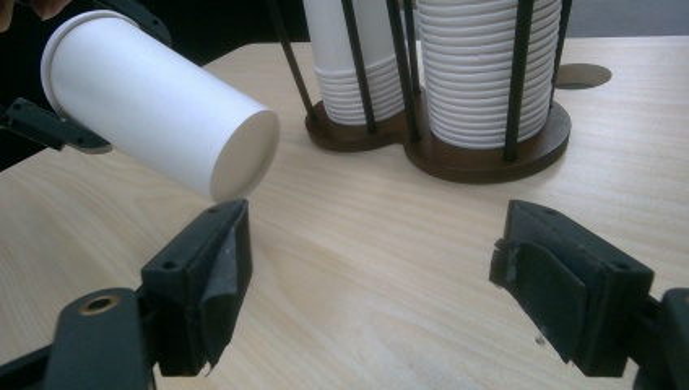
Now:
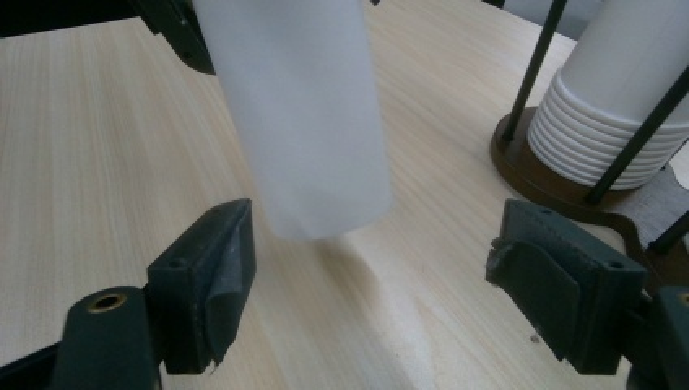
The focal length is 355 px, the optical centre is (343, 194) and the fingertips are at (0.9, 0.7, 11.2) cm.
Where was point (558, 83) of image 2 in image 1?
[315, 69]
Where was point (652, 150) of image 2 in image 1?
[381, 83]
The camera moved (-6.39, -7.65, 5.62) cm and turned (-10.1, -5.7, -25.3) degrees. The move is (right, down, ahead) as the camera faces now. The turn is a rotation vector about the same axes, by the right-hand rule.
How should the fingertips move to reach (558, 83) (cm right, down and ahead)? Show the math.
In image 1: (315, 69)
Lens distortion: small
With the camera's turn undone = (315, 69) rotated by (10.1, 5.7, 25.3) degrees = (424, 2)
Parallax in x = 424 - 558 = -134 px
Pixels from centre = 424 - 343 = 81 px
Depth = (focal length * move right - pixels from centre * move ahead) / parallax = (355 * (-6.39) - 81 * 5.62) / (-134) = (-2268.45 - 455.22) / (-134) = -2723.67 / (-134) = 20.3 cm
Right of the camera = (x - centre x) * depth / focal length = (558 - 343) * 20.3 / 355 = 12.3 cm
Down from the camera = (y - centre y) * depth / focal length = (83 - 194) * 20.3 / 355 = -6.3 cm
Offset = (right, down, depth) - fingertips = (12.3, -6.3, 20.3) - (0.9, 0.7, 11.2) = (11.4, -7.0, 9.1) cm
Would the fingertips close on that exact spot? no
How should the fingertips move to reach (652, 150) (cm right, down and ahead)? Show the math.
In image 1: (381, 83)
Lens distortion: small
With the camera's turn undone = (381, 83) rotated by (10.1, 5.7, 25.3) degrees = (483, 47)
Parallax in x = 483 - 652 = -169 px
Pixels from centre = 483 - 343 = 140 px
Depth = (focal length * move right - pixels from centre * move ahead) / parallax = (355 * (-6.39) - 140 * 5.62) / (-169) = (-2268.45 - 786.8) / (-169) = -3055.25 / (-169) = 18.1 cm
Right of the camera ≈ 15.9 cm
Down from the camera ≈ -2.3 cm
Offset = (right, down, depth) - fingertips = (15.9, -2.3, 18.1) - (0.9, 0.7, 11.2) = (15.0, -3.0, 6.9) cm
Would the fingertips close on that exact spot? no
